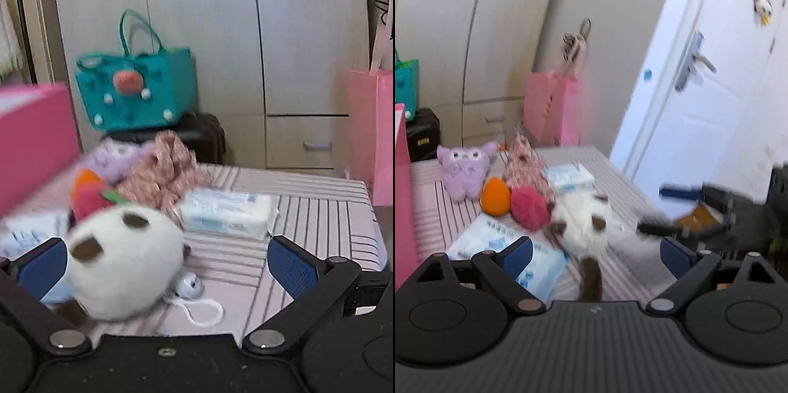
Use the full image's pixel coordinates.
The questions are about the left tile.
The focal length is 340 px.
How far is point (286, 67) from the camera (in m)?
0.961
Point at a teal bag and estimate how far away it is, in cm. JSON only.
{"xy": [135, 93], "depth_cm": 92.5}
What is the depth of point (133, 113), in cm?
97.1
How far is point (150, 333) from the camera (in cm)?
20.4
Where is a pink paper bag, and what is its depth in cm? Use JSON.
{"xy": [380, 136], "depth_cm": 53.5}
